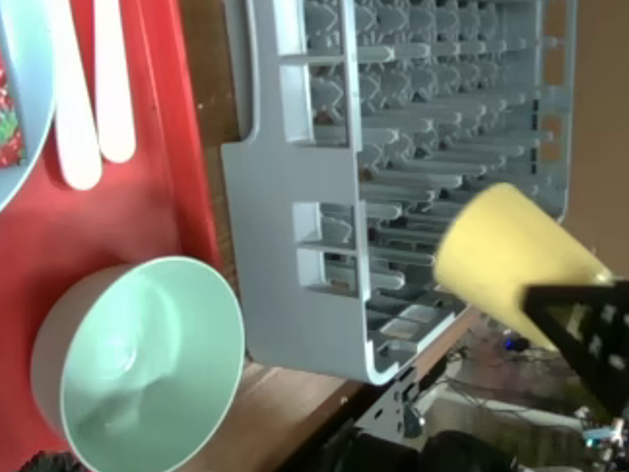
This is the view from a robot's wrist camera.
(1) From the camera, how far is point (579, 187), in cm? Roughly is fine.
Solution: 88cm
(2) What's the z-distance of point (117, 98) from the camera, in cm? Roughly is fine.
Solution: 35cm
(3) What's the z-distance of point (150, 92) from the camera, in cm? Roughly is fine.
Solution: 37cm
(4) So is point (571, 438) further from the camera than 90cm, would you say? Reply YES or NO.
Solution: YES
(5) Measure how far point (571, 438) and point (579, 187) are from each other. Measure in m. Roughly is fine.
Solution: 1.54m
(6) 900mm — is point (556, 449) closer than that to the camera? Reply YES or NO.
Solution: NO
